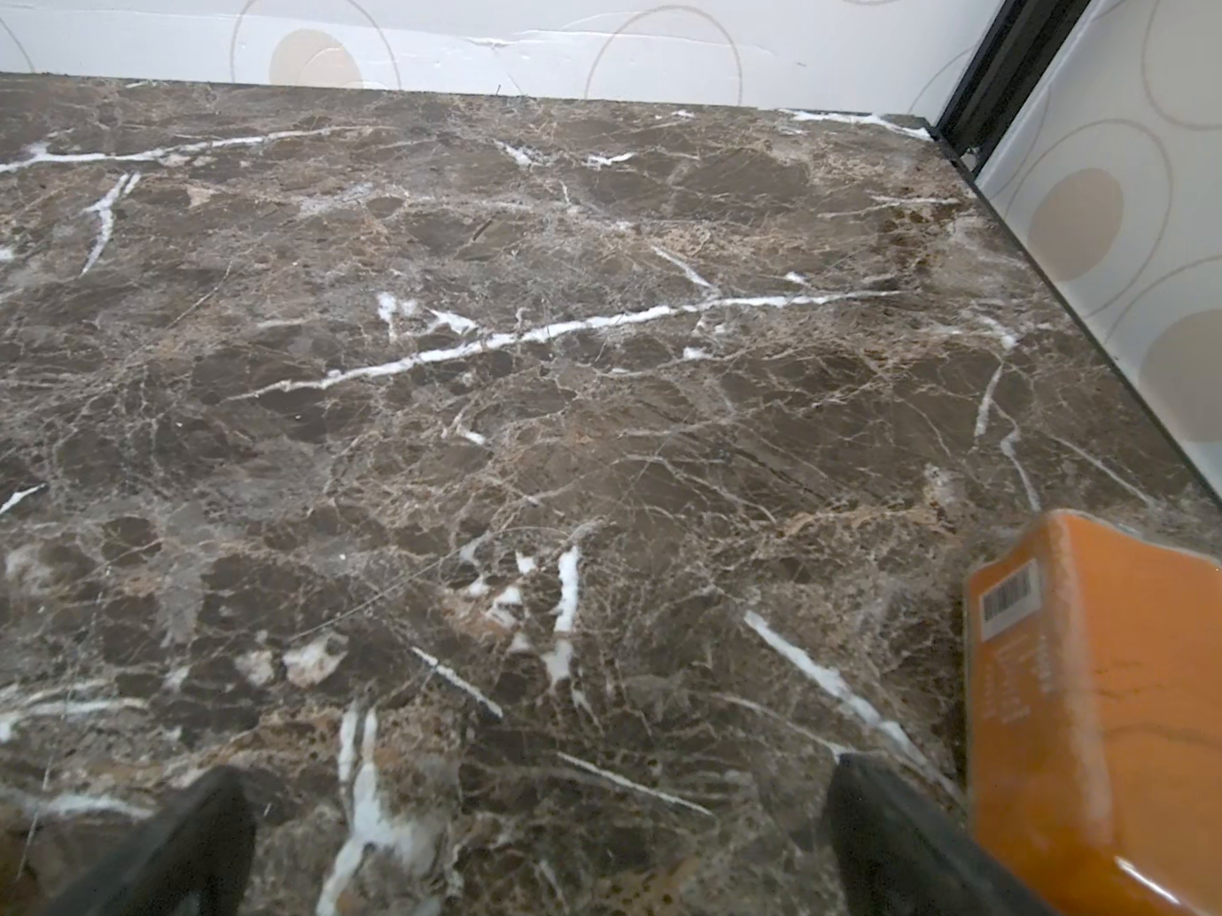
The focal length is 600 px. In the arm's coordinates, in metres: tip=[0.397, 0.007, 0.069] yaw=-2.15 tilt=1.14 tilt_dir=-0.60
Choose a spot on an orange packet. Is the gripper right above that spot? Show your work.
Orange packet: pixel (1131, 752)
Where the gripper would land: (524, 844)
Gap right in the image ≈ 0.120 m
Gap up in the image ≈ 0.010 m
Image right, in the arm's axes = (cos(yaw), sin(yaw)) = (cos(-2.15), sin(-2.15)) = (-0.547, -0.837)
Image up, in the arm's axes = (-sin(yaw), cos(yaw)) = (0.837, -0.547)
Move = gap right · image right + gap up · image up = 0.120 · (-0.547, -0.837) + 0.010 · (0.837, -0.547) = (-0.057, -0.106) m
Goal = tip + move = (0.397, 0.007) + (-0.057, -0.106) = (0.340, -0.099) m
Distance to move = √((-0.057)² + (-0.106)²) = 0.120 m
Lined up (within 0.02 m)? 0.120 ≥ 0.02, so no
